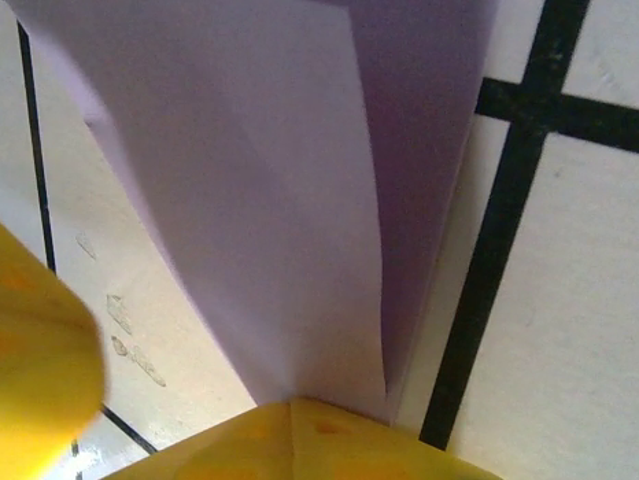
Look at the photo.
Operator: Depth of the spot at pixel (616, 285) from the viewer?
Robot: ~2.3 inches.
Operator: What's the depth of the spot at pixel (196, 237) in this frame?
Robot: ~3.5 inches.
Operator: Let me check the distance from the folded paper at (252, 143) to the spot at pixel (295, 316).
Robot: ~1.1 inches.
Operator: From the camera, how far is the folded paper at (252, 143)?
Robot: ~2.9 inches.
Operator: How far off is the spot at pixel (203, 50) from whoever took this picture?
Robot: ~2.9 inches.
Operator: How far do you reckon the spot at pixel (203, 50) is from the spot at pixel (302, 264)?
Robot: ~1.3 inches.
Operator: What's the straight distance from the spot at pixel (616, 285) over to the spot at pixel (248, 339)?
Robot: ~2.2 inches.
